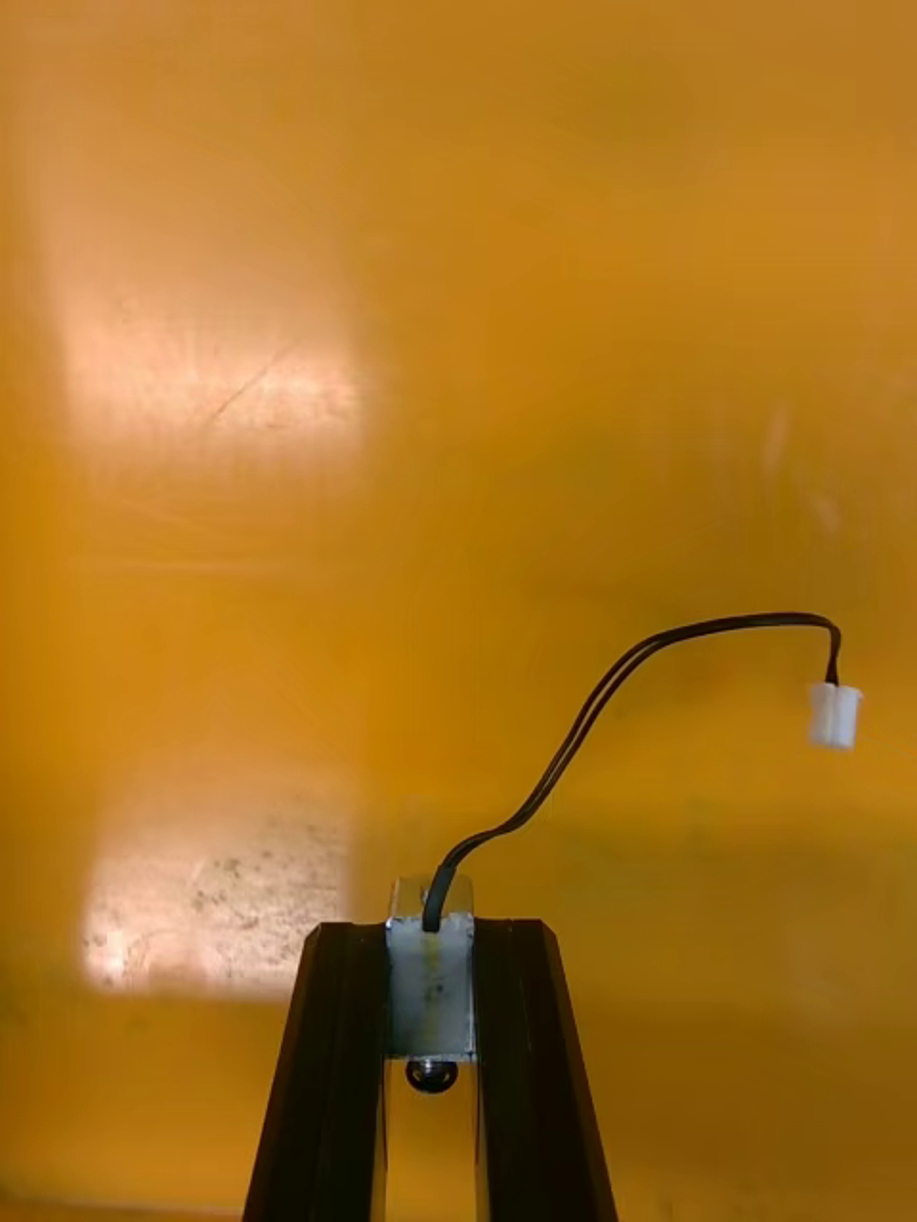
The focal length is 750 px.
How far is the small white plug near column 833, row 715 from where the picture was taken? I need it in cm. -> The depth is 12.0 centimetres.
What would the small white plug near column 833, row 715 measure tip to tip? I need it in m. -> 0.010 metres.
